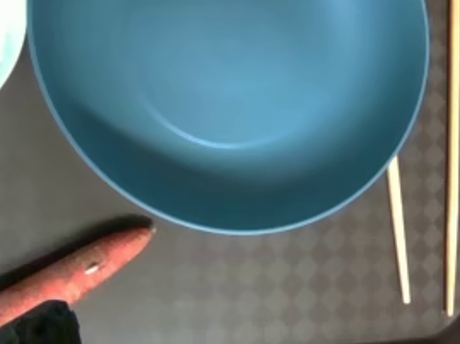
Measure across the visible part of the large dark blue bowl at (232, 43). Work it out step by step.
Actual span ≈ 19.8 cm
Edge pixels: (29, 30), (426, 30)
Span in pixels = 426 - 29 = 397 px
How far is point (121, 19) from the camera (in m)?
0.290
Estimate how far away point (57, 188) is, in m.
0.276
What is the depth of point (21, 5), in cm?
23.5
